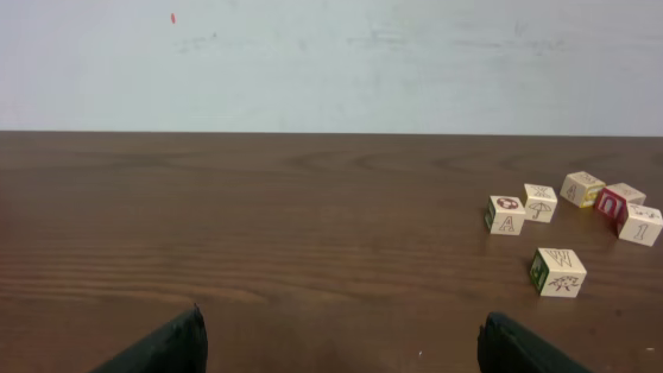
**Question:** What's the minimum gripper opening that fits around the white block @ (540,194)? Roughly is fine.
**Answer:** about 0.03 meters

